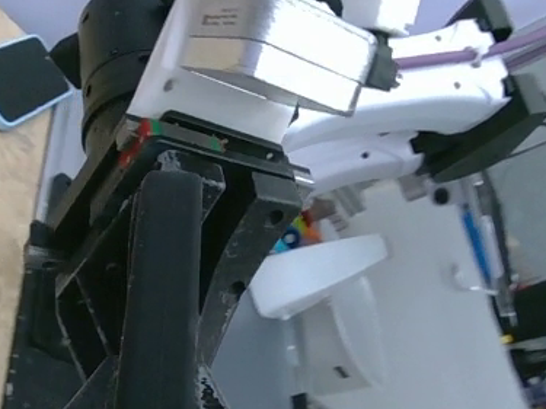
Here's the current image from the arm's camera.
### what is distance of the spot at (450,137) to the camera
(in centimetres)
49.2 cm.

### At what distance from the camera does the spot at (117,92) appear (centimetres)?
24.9 cm.

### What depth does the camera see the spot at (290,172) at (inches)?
9.2 in.

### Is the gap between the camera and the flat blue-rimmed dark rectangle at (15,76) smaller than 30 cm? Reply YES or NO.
NO.

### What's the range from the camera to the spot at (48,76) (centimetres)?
67.4 cm.

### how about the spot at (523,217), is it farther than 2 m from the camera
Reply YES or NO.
YES.

